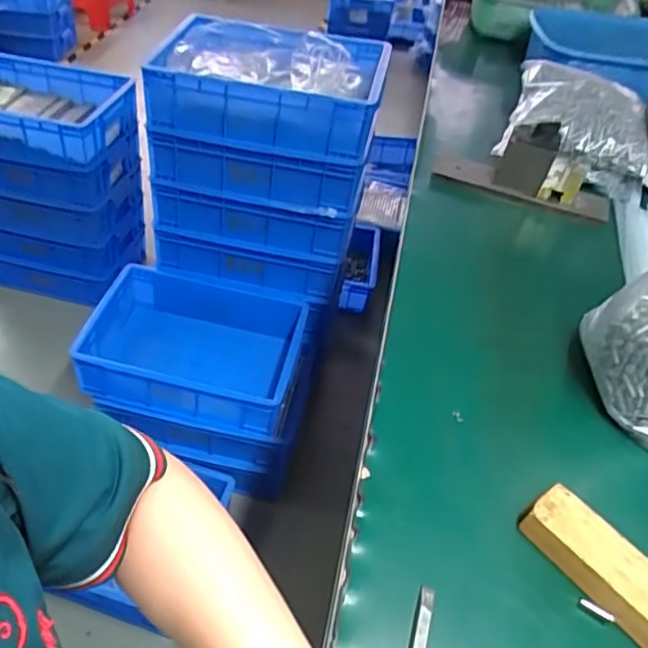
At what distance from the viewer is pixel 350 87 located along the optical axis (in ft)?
3.755

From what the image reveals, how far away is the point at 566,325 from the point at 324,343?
994 millimetres

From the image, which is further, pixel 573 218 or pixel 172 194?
pixel 172 194

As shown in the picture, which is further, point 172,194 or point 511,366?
point 172,194

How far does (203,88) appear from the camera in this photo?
105.3 cm

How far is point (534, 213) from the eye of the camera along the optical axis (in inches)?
31.21

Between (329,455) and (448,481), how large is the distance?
80.8cm

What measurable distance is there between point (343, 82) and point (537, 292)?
64.7 centimetres

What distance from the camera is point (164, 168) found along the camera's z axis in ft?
3.816

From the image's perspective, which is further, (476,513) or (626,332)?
(626,332)

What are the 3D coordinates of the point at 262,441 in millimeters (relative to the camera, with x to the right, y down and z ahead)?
(-120, 229, 1151)

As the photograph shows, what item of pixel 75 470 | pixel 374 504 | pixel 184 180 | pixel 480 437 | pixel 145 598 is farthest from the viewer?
pixel 184 180

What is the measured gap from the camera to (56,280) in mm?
1577

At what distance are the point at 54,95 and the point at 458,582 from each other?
62.12 inches

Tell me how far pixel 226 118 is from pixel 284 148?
0.369ft

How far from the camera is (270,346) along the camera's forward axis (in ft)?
4.350

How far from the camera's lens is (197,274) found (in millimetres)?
1289

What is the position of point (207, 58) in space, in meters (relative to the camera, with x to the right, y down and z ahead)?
(-0.223, -0.490, 1.178)

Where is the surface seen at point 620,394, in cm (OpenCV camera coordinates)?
(23.7, 6.0, 52.4)

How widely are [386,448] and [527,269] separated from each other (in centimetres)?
33.3

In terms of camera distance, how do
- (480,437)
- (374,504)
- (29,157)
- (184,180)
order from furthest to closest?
(29,157), (184,180), (480,437), (374,504)

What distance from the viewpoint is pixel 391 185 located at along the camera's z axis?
2.032 metres

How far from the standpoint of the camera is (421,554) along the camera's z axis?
1.338 ft
